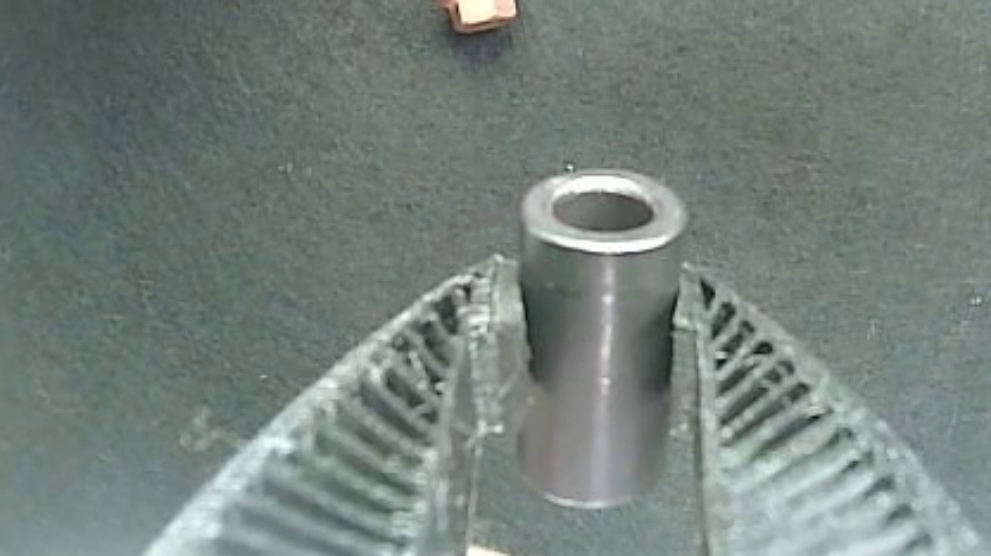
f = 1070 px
Operator: Teleop here, how wide is the upright dark sleeve so I can set the jaws (meters)? Number only.
Robot: 0.018
Operator: What is the longest dimension of the upright dark sleeve (meters)? Number only.
Robot: 0.043
